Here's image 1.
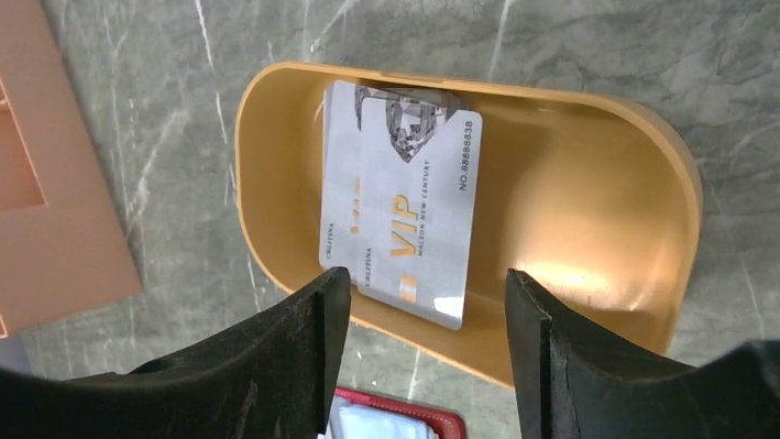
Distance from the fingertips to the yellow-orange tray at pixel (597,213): seven centimetres.
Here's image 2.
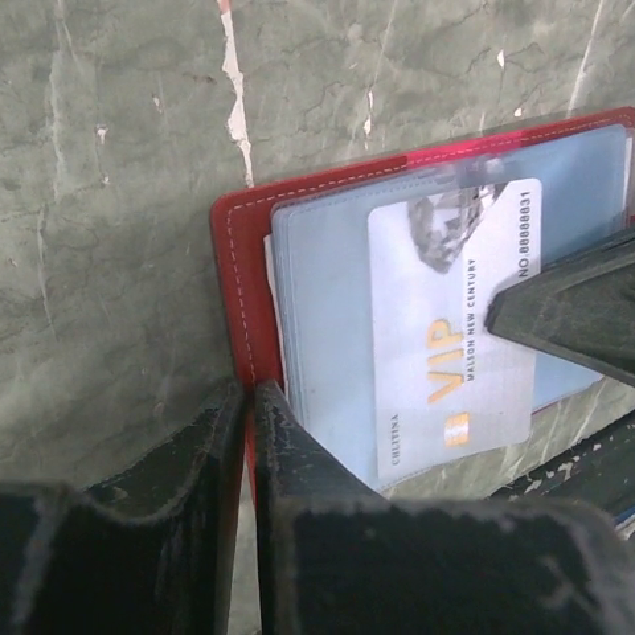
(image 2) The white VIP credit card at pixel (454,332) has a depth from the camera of seventeen centimetres.
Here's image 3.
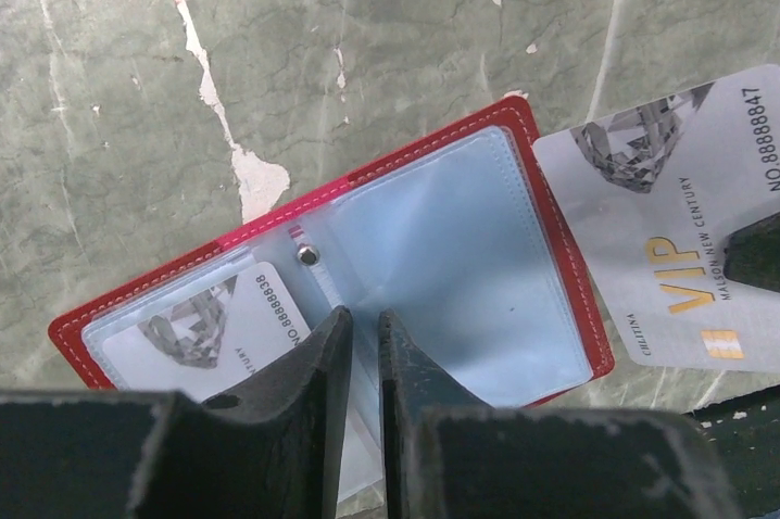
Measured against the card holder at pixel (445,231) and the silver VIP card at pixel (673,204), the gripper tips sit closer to the card holder.
